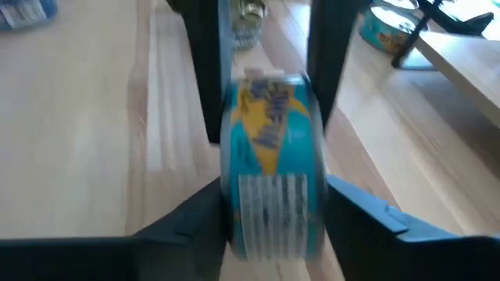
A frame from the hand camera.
Would moving the blue-labelled tin @ (23, 12) left or right bring it to the horizontal centre of the image? Answer: right
Going by the photo, to move the blue-labelled tin @ (23, 12) to where the blue yellowfin tuna tin @ (271, 157) is, would you go right or left? Answer: right
Toward the blue yellowfin tuna tin @ (271, 157), does the blue-labelled tin @ (23, 12) need to move up or down in the image? Answer: down
